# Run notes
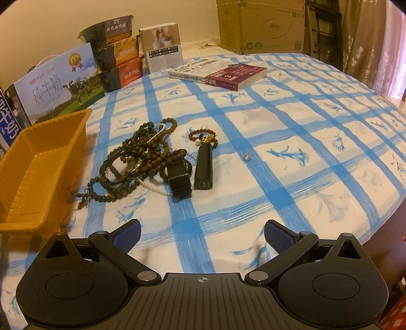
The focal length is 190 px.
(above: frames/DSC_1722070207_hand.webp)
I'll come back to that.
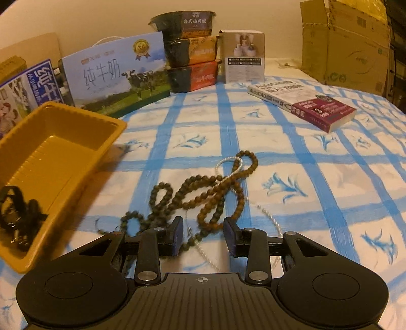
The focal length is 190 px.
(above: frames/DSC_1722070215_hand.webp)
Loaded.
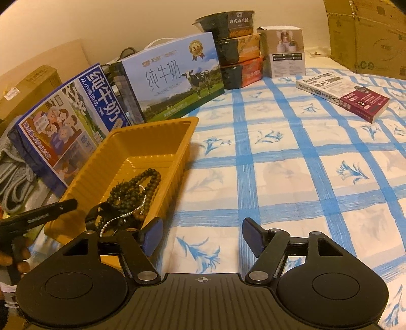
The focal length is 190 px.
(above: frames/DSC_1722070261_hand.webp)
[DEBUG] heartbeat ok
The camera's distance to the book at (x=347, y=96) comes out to 35.6 centimetres.
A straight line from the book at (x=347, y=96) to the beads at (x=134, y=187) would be 55.4 centimetres long.
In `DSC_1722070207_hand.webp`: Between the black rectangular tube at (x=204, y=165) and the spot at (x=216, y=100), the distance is 22.2 centimetres.
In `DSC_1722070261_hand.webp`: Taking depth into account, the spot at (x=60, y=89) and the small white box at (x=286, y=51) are 66.0 centimetres apart.
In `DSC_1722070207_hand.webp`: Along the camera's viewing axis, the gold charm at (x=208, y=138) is 29.8 centimetres out.
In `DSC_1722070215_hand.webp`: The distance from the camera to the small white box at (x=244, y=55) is 50.6 centimetres.
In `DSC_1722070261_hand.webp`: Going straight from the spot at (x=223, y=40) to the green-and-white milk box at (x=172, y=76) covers 20.8 centimetres.
